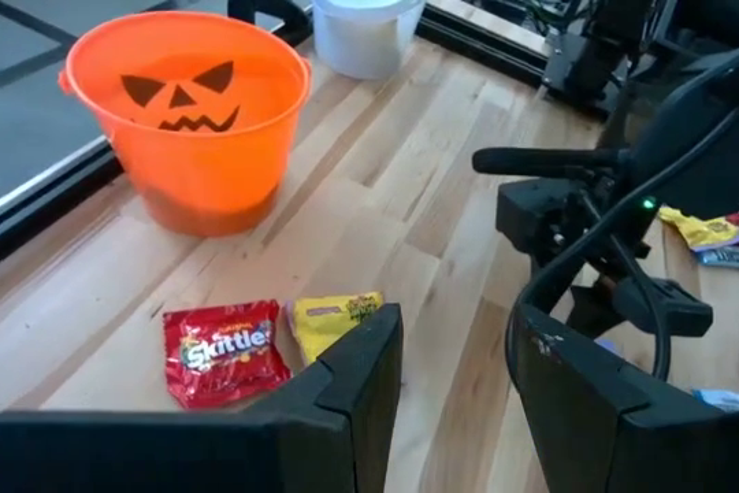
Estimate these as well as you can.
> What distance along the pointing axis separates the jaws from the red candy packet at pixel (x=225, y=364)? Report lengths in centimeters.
14.7cm
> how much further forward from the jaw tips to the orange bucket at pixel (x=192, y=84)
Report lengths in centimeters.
29.6cm
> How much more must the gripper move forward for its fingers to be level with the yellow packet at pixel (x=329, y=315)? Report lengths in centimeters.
19.3cm
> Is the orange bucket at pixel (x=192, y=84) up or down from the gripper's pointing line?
Up
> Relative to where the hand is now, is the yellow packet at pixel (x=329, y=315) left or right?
Left
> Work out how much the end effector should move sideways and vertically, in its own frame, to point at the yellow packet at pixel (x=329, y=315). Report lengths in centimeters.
Left 7.9cm, down 10.1cm
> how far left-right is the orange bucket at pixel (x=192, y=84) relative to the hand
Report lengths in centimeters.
Left 20.3cm
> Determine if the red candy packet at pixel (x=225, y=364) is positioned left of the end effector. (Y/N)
Y
